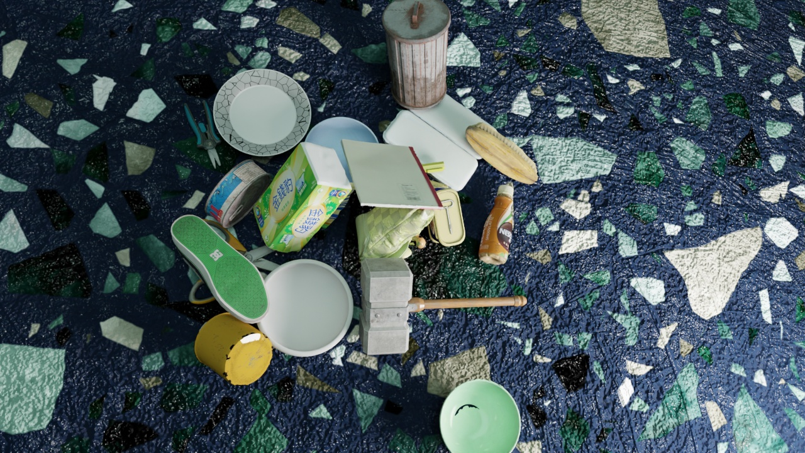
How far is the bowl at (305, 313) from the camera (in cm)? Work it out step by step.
Opposite edges: (305, 259), (305, 357)
Real size across the line of sight ≈ 18.2 cm
Apparent size = 357 - 259 = 98 px
Focal length ≈ 580 px
Distance = focal length × real size / apparent size = 580 × 18.2 / 98 = 107.7 cm
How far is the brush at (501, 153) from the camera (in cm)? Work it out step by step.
Opposite edges: (467, 127), (537, 180)
Real size across the line of sight ≈ 18.6 cm
Apparent size = √((537 - 467)² + (180 - 127)²) = 88 px
Distance = focal length × real size / apparent size = 580 × 18.6 / 88 = 122.6 cm
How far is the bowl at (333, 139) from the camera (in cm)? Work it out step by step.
Opposite edges: (305, 138), (351, 181)
Real size across the line of sight ≈ 12.7 cm
Apparent size = √((351 - 305)² + (181 - 138)²) = 63 px
Distance = focal length × real size / apparent size = 580 × 12.7 / 63 = 116.9 cm
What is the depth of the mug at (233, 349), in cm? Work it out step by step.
Opposite edges: (202, 326), (265, 371)
Real size across the line of sight ≈ 13.5 cm
Apparent size = √((265 - 202)² + (371 - 326)²) = 77 px
Distance = focal length × real size / apparent size = 580 × 13.5 / 77 = 101.7 cm
